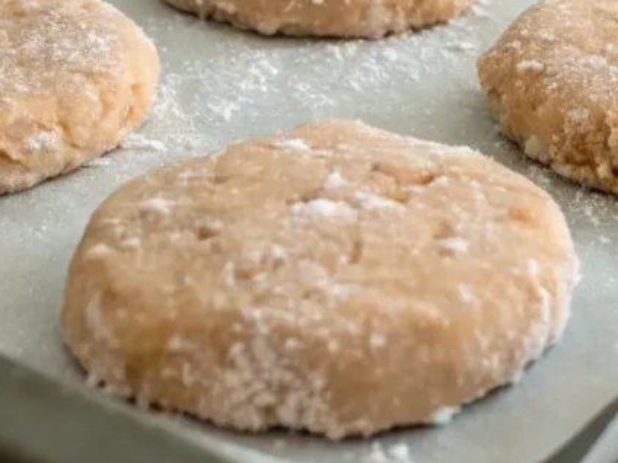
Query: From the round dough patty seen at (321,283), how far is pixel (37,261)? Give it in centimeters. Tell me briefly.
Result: 5 cm or so.
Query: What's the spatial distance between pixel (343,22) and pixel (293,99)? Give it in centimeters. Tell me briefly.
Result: About 2 cm apart.
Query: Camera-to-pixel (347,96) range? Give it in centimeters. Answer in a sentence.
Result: I'd say 43 cm.
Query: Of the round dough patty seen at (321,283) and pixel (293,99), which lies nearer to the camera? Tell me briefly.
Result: the round dough patty seen at (321,283)
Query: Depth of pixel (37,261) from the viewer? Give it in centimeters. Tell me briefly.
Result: Depth: 39 cm.
